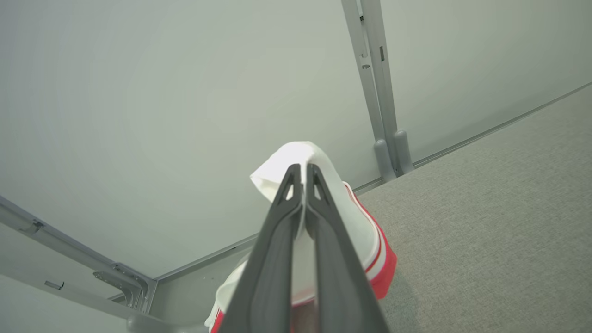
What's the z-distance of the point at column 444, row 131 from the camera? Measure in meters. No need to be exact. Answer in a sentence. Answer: The depth of the point at column 444, row 131 is 0.68 m.
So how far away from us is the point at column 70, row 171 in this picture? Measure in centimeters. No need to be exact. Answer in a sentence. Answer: The depth of the point at column 70, row 171 is 56 cm.
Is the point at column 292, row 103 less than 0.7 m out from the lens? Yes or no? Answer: yes
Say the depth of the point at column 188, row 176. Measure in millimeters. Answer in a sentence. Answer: The point at column 188, row 176 appears at a camera distance of 626 mm.
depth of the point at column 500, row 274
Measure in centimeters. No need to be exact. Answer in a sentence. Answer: The point at column 500, row 274 appears at a camera distance of 25 cm.
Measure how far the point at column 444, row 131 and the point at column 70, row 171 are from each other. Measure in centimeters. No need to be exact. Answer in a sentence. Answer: Measured point to point, the point at column 444, row 131 and the point at column 70, row 171 are 104 cm apart.
